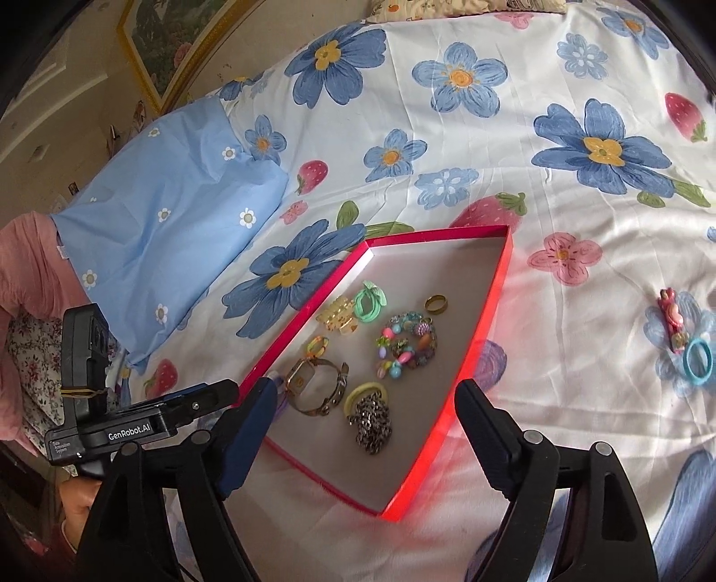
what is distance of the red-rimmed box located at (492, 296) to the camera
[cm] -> About 20.2 centimetres
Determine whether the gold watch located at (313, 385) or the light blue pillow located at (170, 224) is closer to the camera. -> The gold watch
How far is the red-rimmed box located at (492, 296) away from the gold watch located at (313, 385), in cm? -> About 18.0 centimetres
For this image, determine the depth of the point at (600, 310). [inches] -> About 6.4 inches
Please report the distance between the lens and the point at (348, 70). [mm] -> About 427 millimetres
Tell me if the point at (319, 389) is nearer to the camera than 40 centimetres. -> Yes
